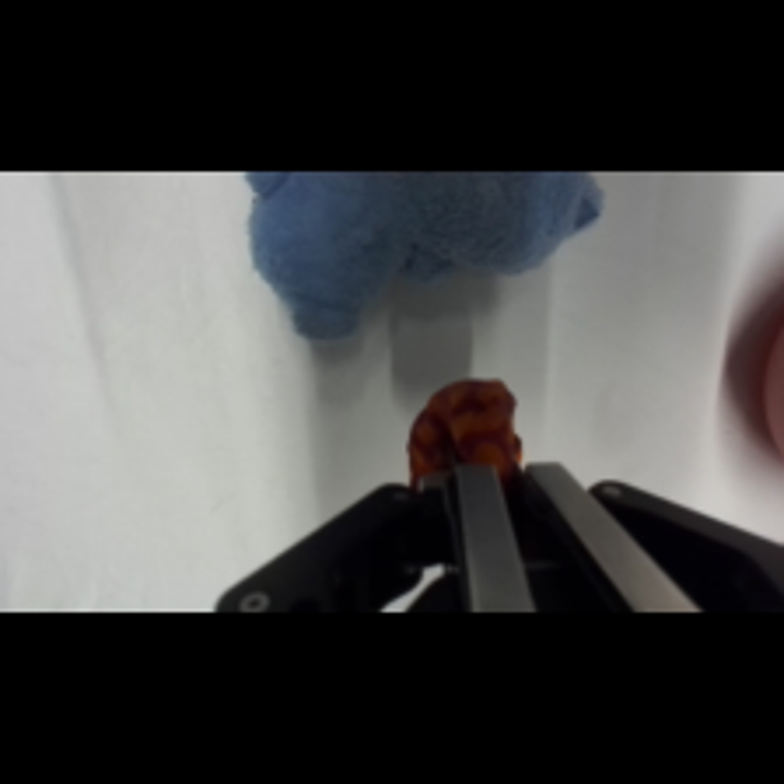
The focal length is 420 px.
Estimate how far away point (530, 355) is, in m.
0.245
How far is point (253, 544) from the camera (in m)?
0.276
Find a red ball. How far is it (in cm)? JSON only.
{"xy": [467, 428], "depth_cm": 13.6}
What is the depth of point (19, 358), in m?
0.244
